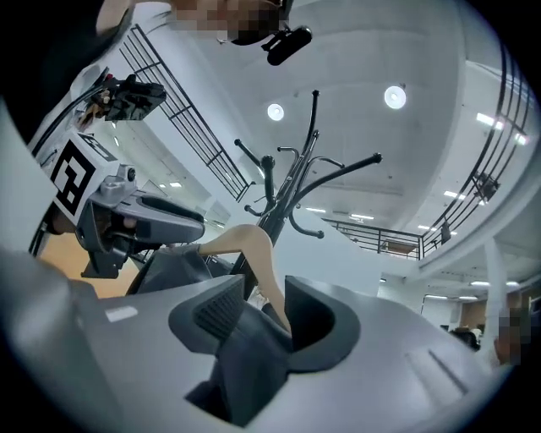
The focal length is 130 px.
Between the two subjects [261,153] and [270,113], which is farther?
[261,153]

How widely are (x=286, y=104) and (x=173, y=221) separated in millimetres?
4701

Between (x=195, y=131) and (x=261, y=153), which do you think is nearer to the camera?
(x=195, y=131)

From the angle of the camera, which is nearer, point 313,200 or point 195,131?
point 195,131

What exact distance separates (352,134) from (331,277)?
4.254 meters

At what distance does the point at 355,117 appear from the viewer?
2889 millimetres

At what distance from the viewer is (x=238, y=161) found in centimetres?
432.2

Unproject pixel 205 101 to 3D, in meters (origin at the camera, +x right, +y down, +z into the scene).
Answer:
(-1.870, -3.274, 2.757)

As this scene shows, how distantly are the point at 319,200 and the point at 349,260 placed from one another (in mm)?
4380

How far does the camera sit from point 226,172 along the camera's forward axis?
383.1 cm

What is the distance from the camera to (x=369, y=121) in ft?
8.911

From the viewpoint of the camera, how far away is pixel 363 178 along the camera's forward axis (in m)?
4.206

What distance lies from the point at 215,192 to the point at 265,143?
2.600 m

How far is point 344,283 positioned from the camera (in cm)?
186.7

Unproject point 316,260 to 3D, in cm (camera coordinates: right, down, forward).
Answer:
(84.2, 82.9, 217.5)

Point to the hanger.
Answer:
(249, 249)

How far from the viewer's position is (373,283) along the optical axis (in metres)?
1.776

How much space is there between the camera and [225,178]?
3.876 m
